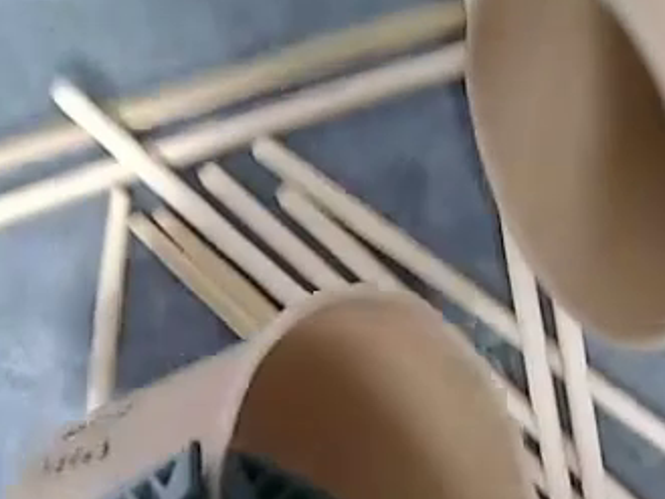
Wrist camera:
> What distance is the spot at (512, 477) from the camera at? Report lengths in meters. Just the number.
0.168
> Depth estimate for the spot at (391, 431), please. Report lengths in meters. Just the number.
0.182
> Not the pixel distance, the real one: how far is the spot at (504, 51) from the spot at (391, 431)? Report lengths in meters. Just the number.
0.079
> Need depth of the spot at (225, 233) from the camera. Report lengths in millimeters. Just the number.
216
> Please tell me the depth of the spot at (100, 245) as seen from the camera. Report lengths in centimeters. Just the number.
21.9
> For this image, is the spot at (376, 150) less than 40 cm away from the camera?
Yes
